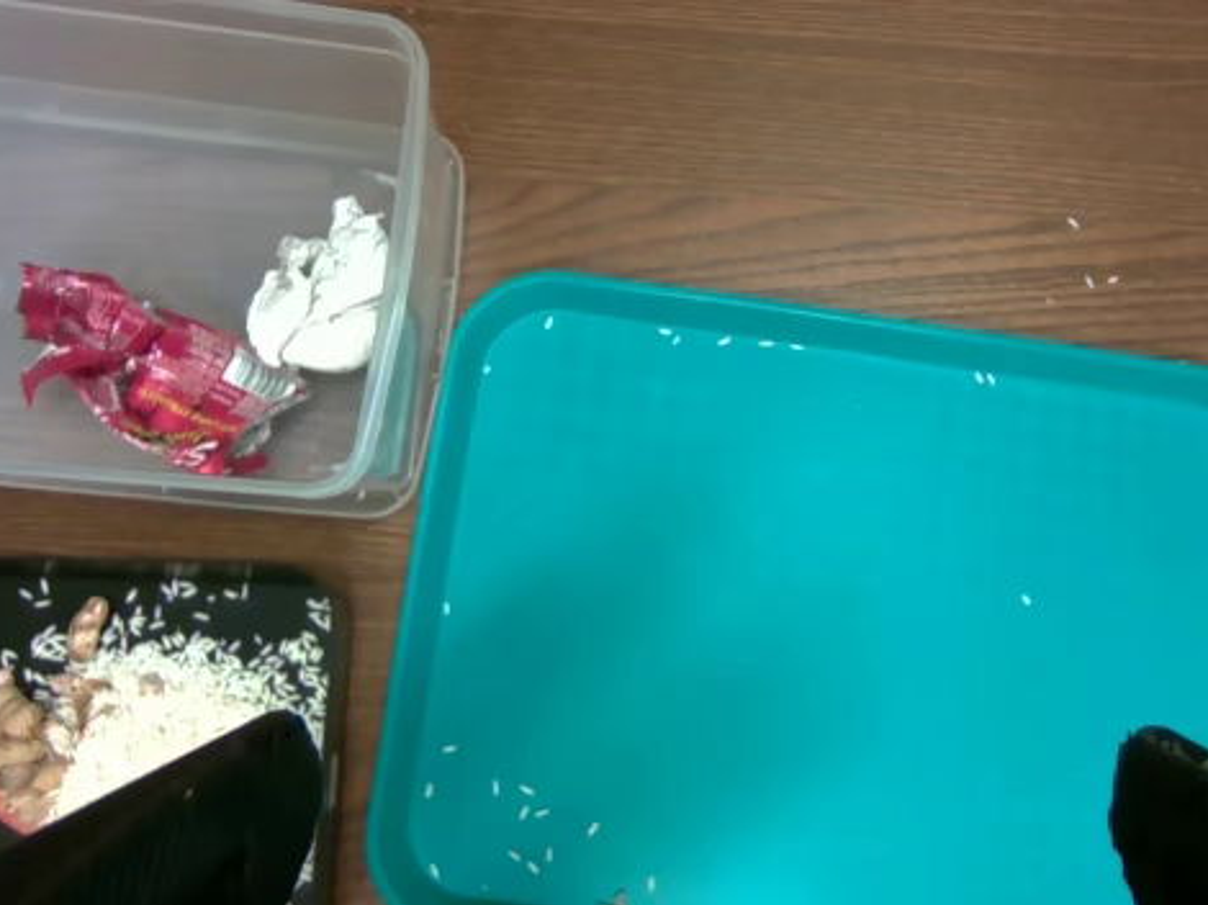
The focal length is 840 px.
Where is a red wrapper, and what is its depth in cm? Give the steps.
Location: (178, 386)
Edge pixels: (24, 320), (269, 426)
Span in pixels = sqrt((269 - 24)^2 + (426 - 320)^2) = 267 px
Physical span: about 11.3 cm
Depth = focal length * physical span / span in pixels = 840 * 11.3 / 267 = 35.6 cm
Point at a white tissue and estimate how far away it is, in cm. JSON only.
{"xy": [314, 309], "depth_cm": 35.9}
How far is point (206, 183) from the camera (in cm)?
40.2
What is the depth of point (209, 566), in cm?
37.8
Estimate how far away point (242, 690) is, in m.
0.37
